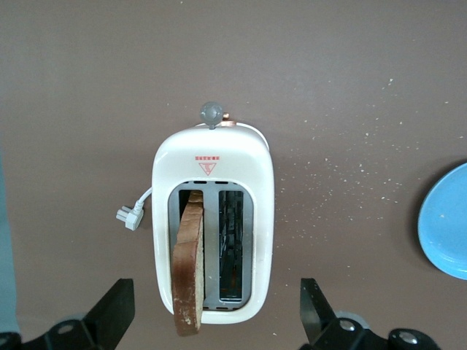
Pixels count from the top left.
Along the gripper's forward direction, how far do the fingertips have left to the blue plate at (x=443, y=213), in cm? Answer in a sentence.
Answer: For the fingertips to be even with the blue plate at (x=443, y=213), the arm must advance 27.3 cm.
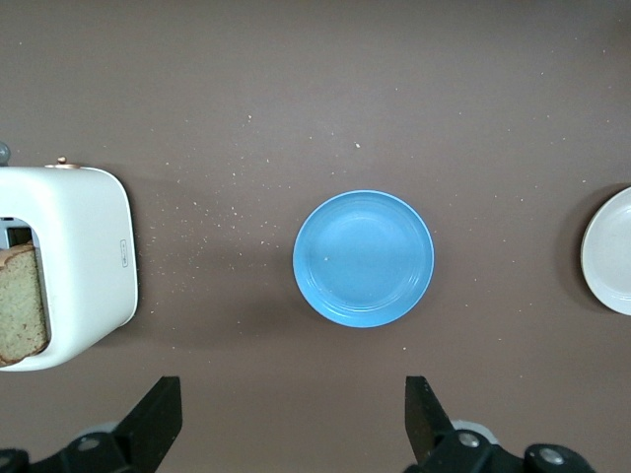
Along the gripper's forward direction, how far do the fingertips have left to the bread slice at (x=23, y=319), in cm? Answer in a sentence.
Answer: For the fingertips to be even with the bread slice at (x=23, y=319), the arm must advance 21.1 cm.
